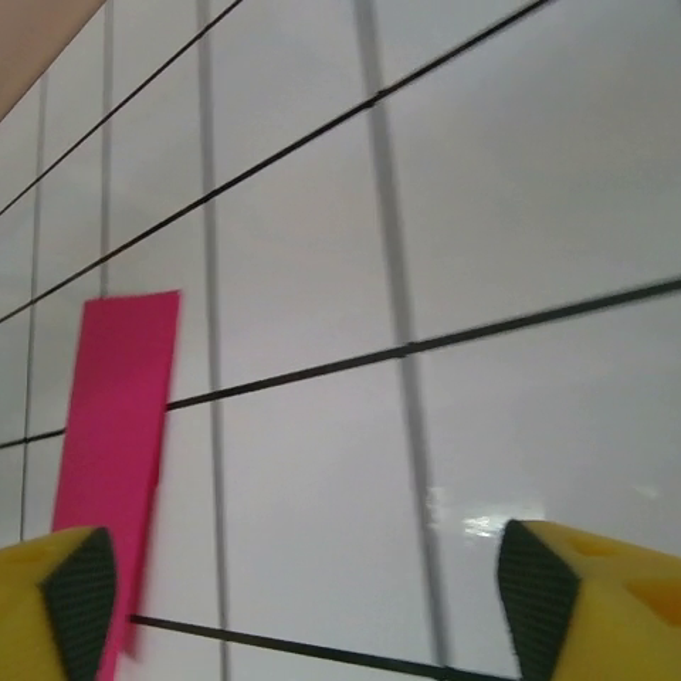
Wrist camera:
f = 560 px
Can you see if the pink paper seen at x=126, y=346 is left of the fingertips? yes
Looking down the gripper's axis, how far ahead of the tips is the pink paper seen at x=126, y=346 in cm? 20.9 cm
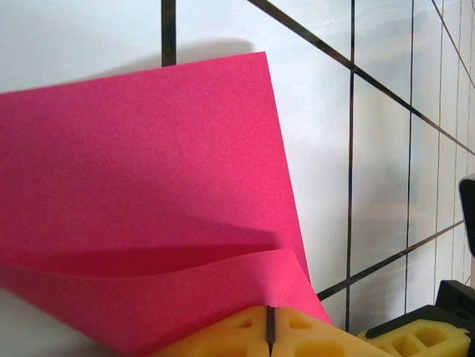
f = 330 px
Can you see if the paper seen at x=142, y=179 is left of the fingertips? yes
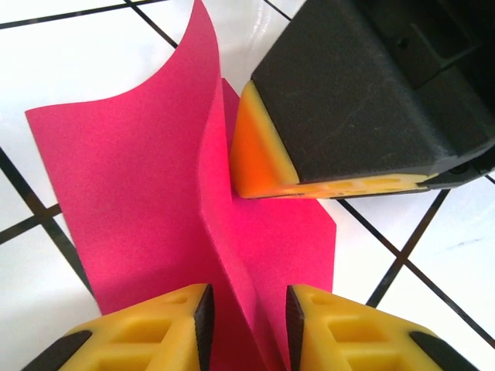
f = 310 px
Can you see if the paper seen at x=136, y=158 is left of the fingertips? yes
